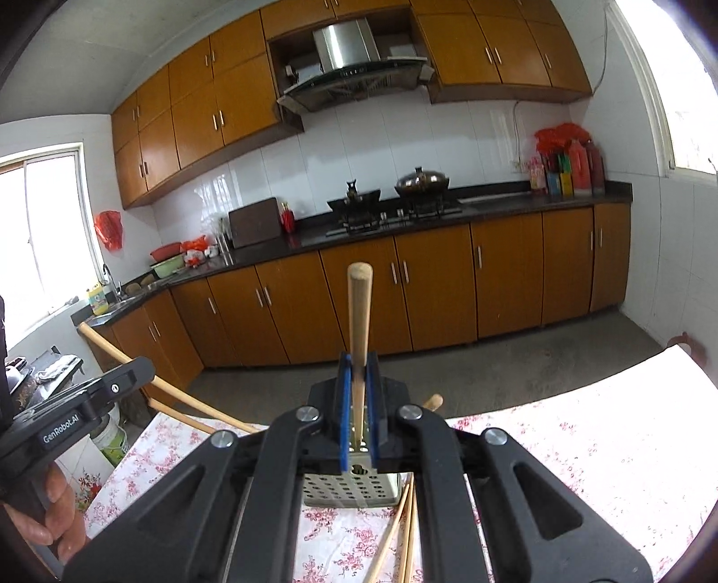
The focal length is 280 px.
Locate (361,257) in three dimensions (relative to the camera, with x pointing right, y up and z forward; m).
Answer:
(0.017, 0.173, 1.345)

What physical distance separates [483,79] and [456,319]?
54.58 inches

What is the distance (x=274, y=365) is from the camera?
171.6 cm

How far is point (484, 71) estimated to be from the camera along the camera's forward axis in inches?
40.85

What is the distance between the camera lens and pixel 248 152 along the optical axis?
1.712 meters

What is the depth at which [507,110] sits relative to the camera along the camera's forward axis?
4.550 feet

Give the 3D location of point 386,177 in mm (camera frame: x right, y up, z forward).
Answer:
(189, 759, 1701)

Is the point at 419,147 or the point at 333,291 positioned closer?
the point at 333,291

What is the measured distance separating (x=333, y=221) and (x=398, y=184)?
57.2 cm

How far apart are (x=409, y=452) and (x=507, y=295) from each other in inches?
58.30

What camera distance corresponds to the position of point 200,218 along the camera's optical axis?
1.981 m

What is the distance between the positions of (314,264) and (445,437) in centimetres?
135.5

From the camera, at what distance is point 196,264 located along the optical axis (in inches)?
73.68

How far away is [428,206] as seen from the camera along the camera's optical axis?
1434mm

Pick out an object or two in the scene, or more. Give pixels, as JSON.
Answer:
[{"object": "white bucket", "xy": [110, 440]}]

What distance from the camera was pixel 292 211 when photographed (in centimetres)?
186.5

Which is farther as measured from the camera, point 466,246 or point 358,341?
point 466,246

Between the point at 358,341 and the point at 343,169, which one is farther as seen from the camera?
the point at 343,169
